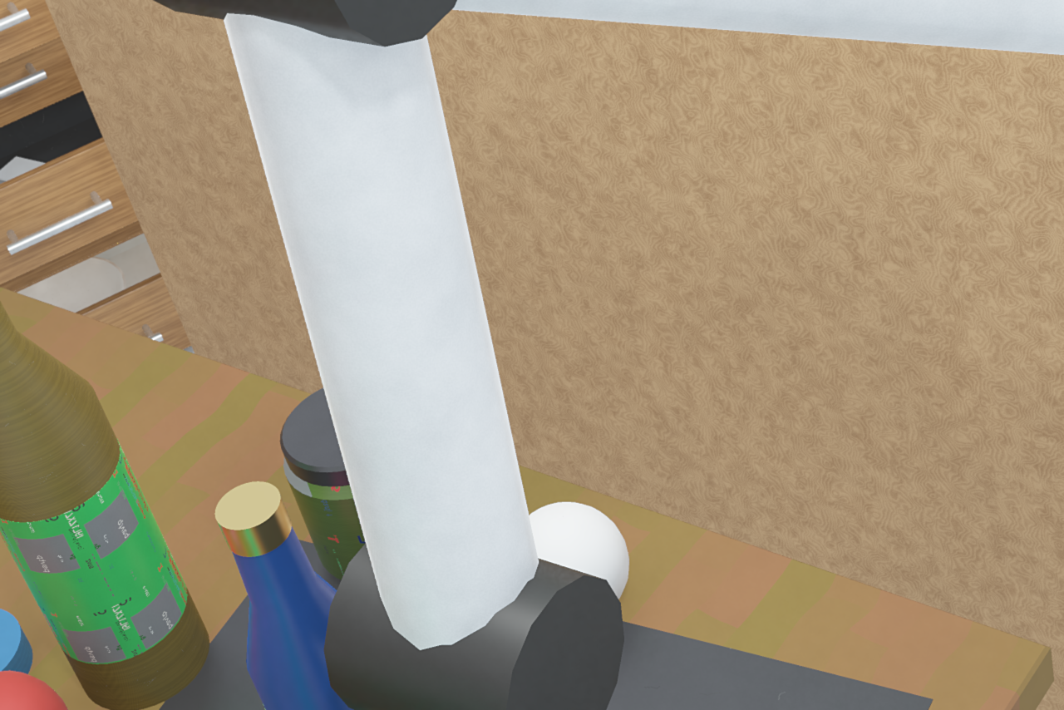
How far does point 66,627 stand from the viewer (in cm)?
114.3

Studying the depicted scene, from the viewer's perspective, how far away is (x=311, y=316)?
0.795 meters

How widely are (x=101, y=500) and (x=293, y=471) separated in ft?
0.392

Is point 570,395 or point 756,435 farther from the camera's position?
point 570,395

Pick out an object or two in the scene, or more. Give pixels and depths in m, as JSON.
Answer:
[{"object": "bottle", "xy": [279, 601], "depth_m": 0.953}]

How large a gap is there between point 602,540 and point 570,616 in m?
0.242

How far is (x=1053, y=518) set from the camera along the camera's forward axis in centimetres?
154.6

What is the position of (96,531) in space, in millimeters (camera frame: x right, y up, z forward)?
(-226, -92, 1103)

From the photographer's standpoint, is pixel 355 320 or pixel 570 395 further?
pixel 570 395

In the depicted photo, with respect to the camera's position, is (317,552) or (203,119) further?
(203,119)

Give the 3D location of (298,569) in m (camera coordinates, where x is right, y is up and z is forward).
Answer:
(-0.104, -0.096, 0.952)

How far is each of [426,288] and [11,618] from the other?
55.6cm

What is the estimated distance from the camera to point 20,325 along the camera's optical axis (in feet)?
4.900

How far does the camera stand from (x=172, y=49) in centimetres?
184.2

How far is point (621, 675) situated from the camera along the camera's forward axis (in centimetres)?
112.2

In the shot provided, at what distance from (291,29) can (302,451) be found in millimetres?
488

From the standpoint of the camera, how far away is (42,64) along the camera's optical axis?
2.257 meters

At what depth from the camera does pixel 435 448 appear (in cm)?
81.5
